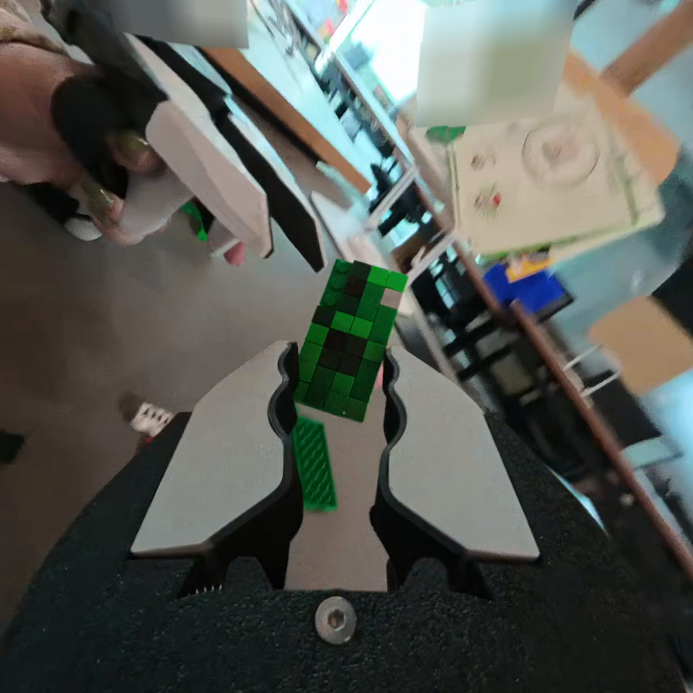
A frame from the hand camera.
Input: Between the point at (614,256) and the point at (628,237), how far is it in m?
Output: About 0.20m, straight-line.
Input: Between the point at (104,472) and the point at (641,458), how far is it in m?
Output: About 2.66m, straight-line.
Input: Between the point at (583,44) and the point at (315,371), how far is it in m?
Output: About 4.88m, straight-line.
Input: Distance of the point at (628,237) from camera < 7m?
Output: Yep
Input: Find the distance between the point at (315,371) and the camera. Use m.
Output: Roughly 0.14m.
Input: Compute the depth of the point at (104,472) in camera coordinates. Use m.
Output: Looks like 0.15m.
